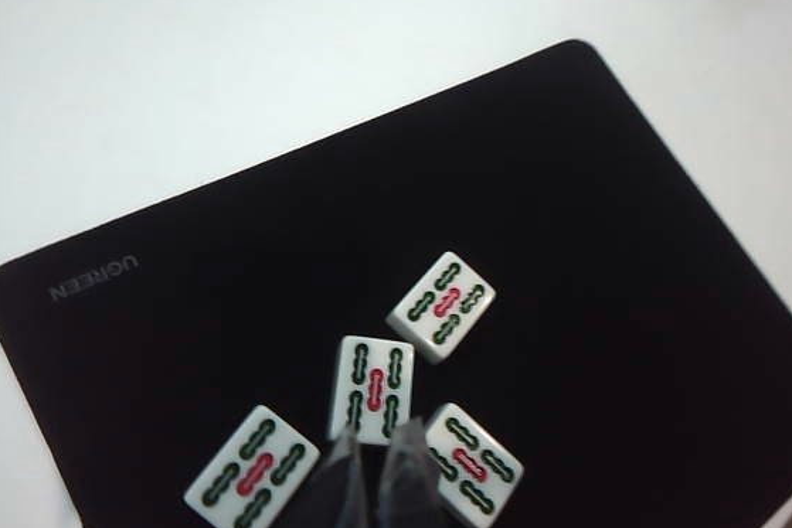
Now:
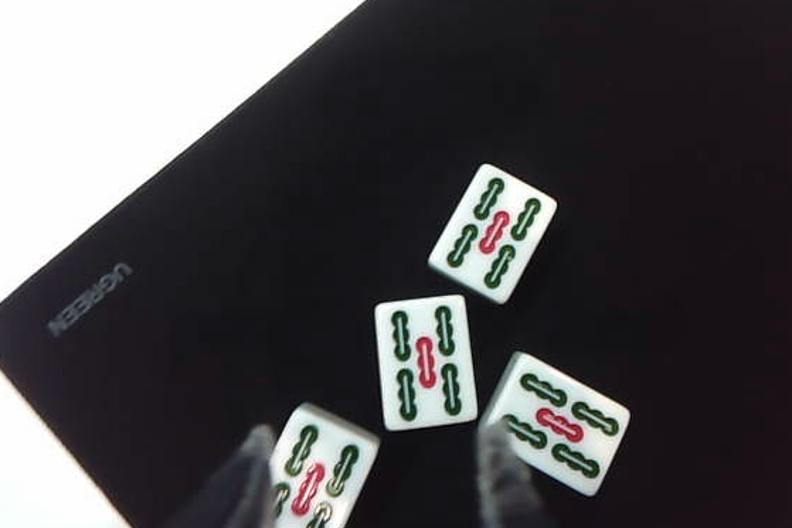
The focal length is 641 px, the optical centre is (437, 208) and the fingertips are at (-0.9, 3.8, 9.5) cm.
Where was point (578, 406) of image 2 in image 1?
[485, 453]
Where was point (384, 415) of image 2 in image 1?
[331, 425]
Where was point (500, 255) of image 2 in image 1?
[449, 320]
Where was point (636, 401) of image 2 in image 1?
[531, 460]
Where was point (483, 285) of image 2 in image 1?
[432, 340]
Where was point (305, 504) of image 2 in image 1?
[249, 486]
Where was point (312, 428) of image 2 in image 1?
[271, 422]
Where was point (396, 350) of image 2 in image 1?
[353, 374]
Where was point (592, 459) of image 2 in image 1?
[490, 499]
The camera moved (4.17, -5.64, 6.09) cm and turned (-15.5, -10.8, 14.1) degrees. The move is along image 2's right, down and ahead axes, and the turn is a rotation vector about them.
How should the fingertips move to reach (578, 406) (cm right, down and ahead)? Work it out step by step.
Match in image 1: (485, 453)
Lens distortion: small
Corrected for the turn = (485, 453) rotated by (15.5, 10.8, -14.1) degrees = (639, 243)
Shift in y = 243 − 406 = -163 px
Pixels from centre = 243 − 208 = 35 px
Depth = (focal length × move down − pixels from centre × move ahead) / shift = (641 × (-5.64) − 35 × 6.09) / (-163) = (-3615.24 − 213.15) / (-163) = -3828.39 / (-163) = 23.5 cm
Right of the camera = (x − centre x) × depth / focal length = (578 − 437) × 23.5 / 641 = 5.2 cm
Down from the camera = (y − centre y) × depth / focal length = (406 − 208) × 23.5 / 641 = 7.3 cm
Offset = (right, down, depth) − fingertips = (5.2, 7.3, 23.5) − (-0.9, 3.8, 9.5) = (6.1, 3.5, 14.0) cm
Would the fingertips close on that exact spot? no
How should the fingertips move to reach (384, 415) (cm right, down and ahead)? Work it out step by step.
Match in image 1: (331, 425)
Lens distortion: small
Corrected for the turn = (331, 425) rotated by (15.5, 10.8, -14.1) degrees = (487, 248)
Shift in y = 248 − 415 = -167 px
Pixels from centre = 248 − 208 = 40 px
Depth = (focal length × move down − pixels from centre × move ahead) / shift = (641 × (-5.64) − 40 × 6.09) / (-167) = (-3615.24 − 243.6) / (-167) = -3858.84 / (-167) = 23.1 cm
Right of the camera = (x − centre x) × depth / focal length = (384 − 437) × 23.1 / 641 = -1.9 cm
Down from the camera = (y − centre y) × depth / focal length = (415 − 208) × 23.1 / 641 = 7.5 cm
Offset = (right, down, depth) − fingertips = (-1.9, 7.5, 23.1) − (-0.9, 3.8, 9.5) = (-1.0, 3.7, 13.6) cm
Would the fingertips close on that exact spot? no
